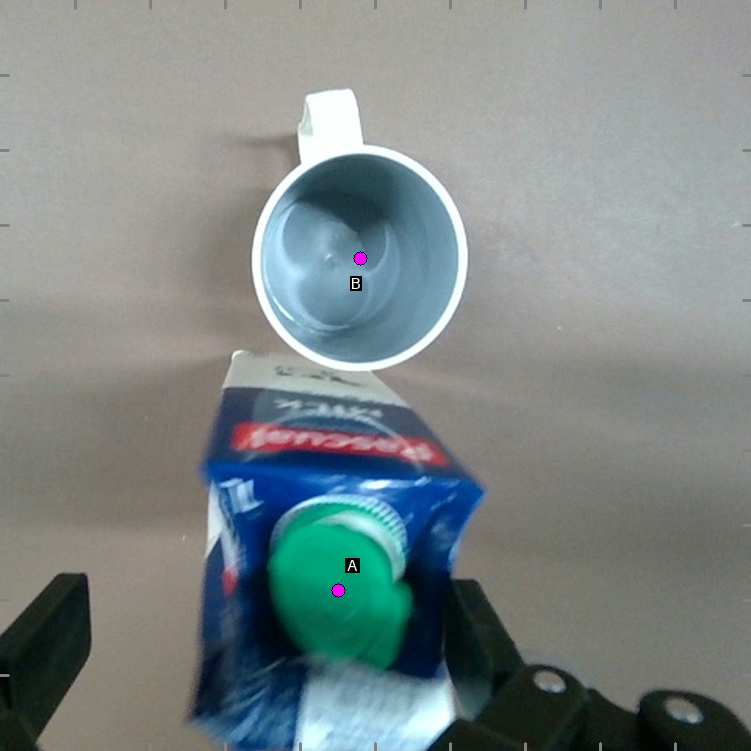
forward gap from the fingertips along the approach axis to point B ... 6.5 inches
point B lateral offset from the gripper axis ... Right 1.5 inches
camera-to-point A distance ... 5.4 inches
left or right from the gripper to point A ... Right
